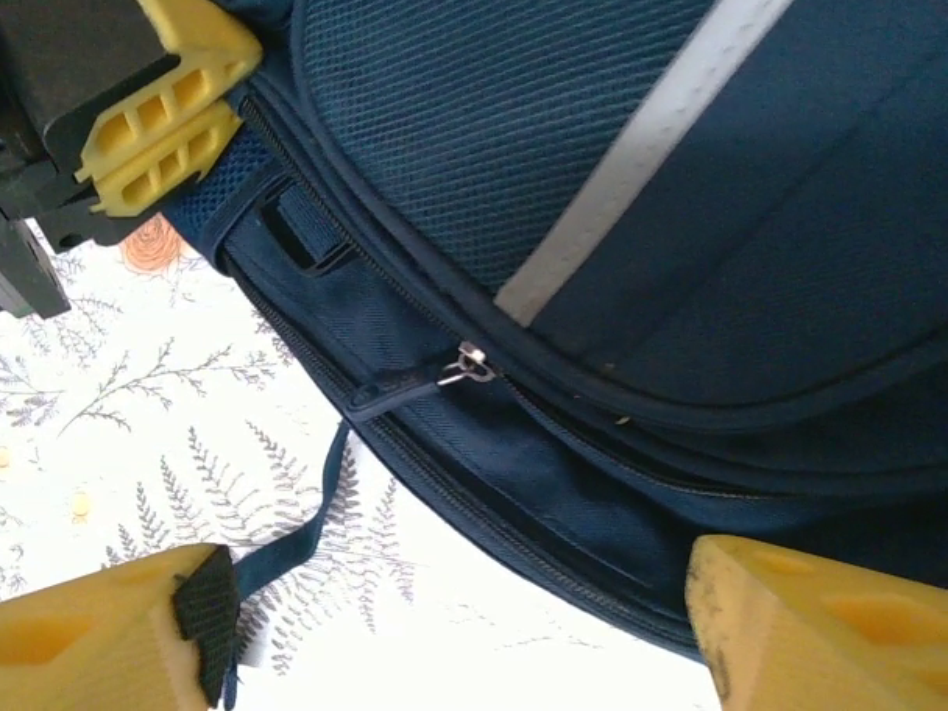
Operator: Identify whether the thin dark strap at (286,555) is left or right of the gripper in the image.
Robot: left
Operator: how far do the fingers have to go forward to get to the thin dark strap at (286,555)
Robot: about 105mm
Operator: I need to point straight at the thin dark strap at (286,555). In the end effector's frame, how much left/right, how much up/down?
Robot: 64mm to the left and 102mm down
